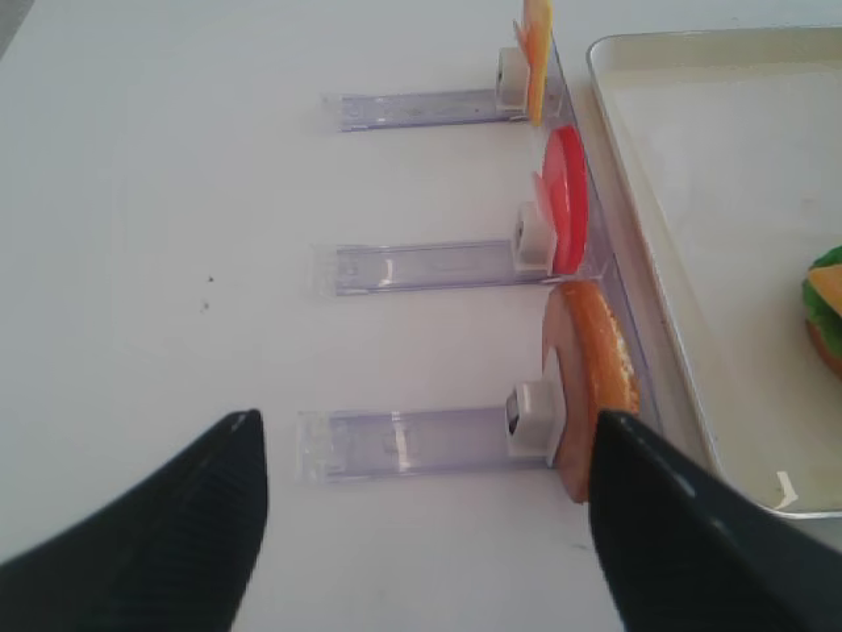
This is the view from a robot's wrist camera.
**Compute the distance along the gripper's forward axis from the finger tips to the lettuce. (in cm) Use a full sentence.**
Only counting the approach direction, the lettuce is forward of the fingertip plane by 17.4 cm.

**Would the gripper have to move left or right to meet the lettuce? Use a full sentence.**
Aligning the TCP with the lettuce requires a shift to the right.

